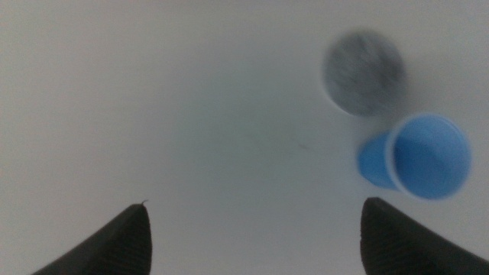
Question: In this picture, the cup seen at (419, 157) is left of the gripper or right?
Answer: right

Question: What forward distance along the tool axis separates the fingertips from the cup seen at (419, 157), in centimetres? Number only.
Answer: 17.3

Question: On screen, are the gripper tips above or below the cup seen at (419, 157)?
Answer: below

